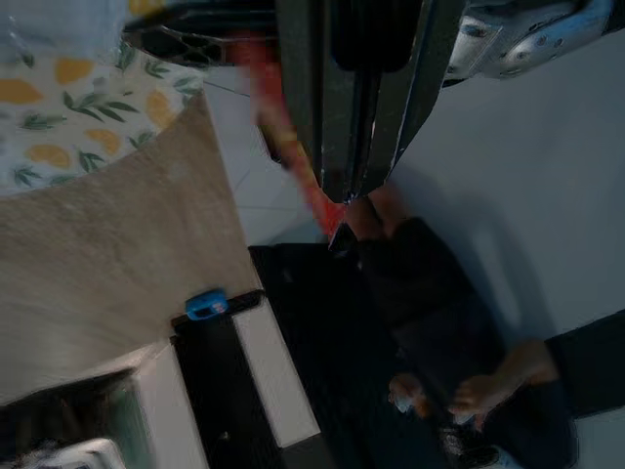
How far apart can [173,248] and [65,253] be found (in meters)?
0.10

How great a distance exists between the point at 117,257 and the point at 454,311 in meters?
0.72

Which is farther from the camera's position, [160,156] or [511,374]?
[511,374]

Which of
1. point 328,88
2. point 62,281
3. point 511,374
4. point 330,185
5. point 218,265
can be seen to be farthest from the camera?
point 511,374

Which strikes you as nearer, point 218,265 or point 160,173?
point 160,173

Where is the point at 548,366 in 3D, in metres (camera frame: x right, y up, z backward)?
(0.527, -0.285, -0.855)

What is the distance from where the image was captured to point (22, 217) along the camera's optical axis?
0.910ft

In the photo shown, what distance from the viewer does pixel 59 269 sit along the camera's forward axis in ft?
1.18

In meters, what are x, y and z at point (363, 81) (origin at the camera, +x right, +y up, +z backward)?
(0.009, 0.028, -0.067)

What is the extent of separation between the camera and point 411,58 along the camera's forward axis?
62 mm

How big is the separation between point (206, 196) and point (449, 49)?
32.3cm

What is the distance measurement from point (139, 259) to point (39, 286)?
0.09 m

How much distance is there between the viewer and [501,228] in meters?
0.93

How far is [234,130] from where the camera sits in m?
0.29

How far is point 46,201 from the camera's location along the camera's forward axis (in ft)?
0.89

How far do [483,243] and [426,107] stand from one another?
0.99 m

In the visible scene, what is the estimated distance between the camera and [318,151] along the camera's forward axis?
81mm

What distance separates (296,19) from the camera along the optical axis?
0.06m

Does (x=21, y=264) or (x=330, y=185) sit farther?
(x=21, y=264)

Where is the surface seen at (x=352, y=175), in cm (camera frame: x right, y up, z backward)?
(0.9, 1.5, -8.9)

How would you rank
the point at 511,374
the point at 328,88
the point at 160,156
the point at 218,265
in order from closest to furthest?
the point at 328,88
the point at 160,156
the point at 218,265
the point at 511,374

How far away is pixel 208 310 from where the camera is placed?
610mm

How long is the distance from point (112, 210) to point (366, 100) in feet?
1.00
